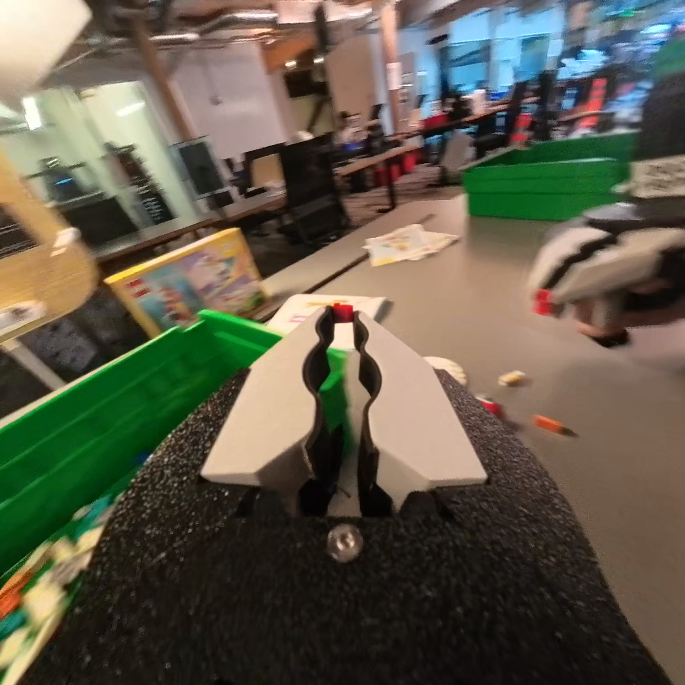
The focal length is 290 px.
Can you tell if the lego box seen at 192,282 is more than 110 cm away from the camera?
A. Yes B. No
B
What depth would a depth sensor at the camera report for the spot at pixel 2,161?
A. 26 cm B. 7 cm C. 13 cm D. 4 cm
A
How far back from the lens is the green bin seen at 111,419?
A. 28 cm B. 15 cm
A
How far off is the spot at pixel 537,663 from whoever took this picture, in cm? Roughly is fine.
4 cm
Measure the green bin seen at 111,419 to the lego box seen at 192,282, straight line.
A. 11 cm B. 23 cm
B
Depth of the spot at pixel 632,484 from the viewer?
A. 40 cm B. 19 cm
B
